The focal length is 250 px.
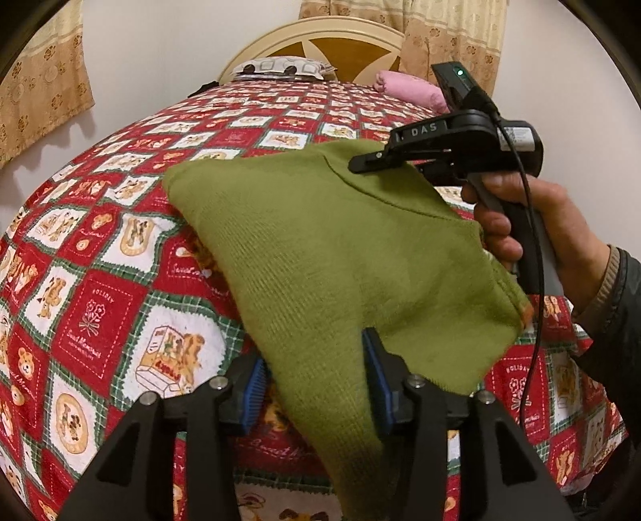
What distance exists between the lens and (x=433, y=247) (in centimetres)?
14.5

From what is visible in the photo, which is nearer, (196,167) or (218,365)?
(218,365)

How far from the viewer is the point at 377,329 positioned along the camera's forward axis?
4.82 inches

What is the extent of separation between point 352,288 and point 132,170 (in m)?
0.400

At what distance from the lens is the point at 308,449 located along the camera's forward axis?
11.0 cm

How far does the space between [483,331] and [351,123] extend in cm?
53.3

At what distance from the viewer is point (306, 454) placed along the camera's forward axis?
0.355 feet

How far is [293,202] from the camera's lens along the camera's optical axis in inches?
5.97

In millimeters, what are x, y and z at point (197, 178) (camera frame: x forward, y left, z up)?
(165, 90, 73)

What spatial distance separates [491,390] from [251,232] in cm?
19.6

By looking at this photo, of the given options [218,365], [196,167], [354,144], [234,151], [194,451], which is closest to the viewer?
[194,451]

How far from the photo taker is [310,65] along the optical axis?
3.385ft

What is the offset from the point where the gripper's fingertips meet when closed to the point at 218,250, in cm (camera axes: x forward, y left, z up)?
(0.3, 5.4, 4.8)

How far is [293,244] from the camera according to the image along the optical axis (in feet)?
0.412

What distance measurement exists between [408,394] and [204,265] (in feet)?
0.520

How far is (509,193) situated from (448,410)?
6.19 inches

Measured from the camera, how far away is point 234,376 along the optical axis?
3.25 inches

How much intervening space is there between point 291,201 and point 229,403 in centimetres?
12.2

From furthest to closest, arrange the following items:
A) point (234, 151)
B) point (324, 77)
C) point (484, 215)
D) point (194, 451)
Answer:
point (324, 77)
point (234, 151)
point (484, 215)
point (194, 451)

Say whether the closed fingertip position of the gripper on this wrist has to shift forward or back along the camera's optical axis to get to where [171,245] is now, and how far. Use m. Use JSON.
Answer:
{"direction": "forward", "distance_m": 0.048}

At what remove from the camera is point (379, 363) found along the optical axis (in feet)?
0.286

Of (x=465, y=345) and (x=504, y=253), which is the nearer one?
(x=465, y=345)

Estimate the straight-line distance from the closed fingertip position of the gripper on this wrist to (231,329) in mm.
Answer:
53

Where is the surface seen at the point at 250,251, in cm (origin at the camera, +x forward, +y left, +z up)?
(12.5, 3.3, 1.1)

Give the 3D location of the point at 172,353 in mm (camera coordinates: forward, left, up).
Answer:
(134, 91, -52)

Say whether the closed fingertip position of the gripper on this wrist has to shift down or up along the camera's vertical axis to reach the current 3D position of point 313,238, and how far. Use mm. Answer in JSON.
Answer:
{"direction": "up", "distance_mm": 53}

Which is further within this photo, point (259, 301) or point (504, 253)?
point (504, 253)
